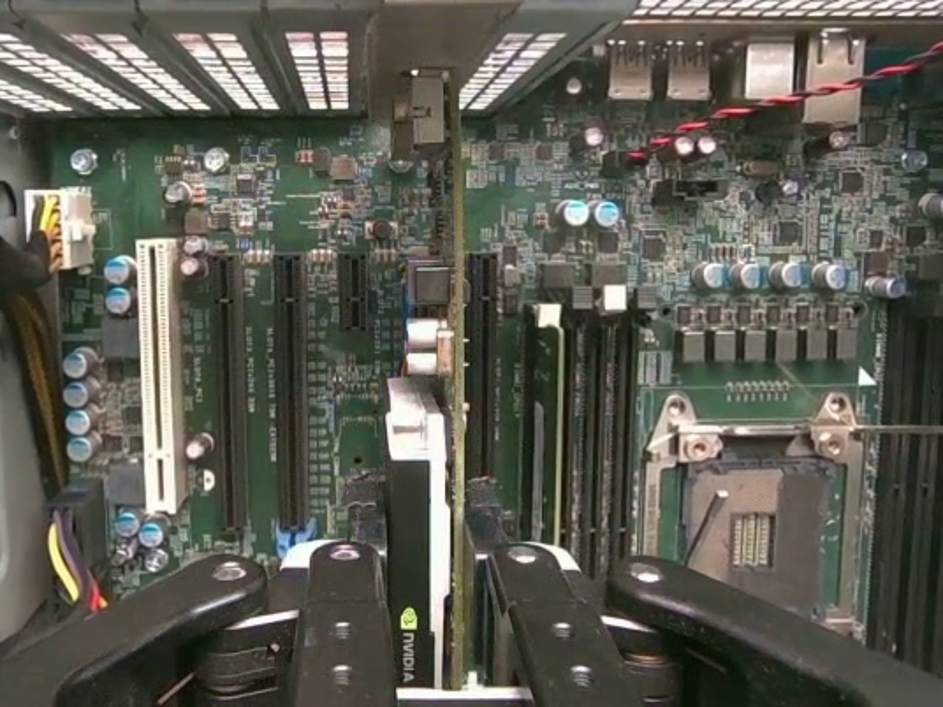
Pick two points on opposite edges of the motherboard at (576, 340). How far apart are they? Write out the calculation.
Actual size ≈ 27.6 cm
Opposite edges: (61, 311), (884, 358)
Apparent size = √((884 - 61)² + (358 - 311)²) = 824 px
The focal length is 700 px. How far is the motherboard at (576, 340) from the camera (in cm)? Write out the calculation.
Distance = focal length × actual size / apparent size = 700 × 27.6 / 824 = 23.4 cm
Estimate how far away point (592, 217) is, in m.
0.225
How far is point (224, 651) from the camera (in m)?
0.092
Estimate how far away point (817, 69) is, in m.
0.195
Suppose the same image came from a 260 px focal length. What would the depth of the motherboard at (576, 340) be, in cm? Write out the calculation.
Distance = focal length × actual size / apparent size = 260 × 27.6 / 824 = 8.7 cm
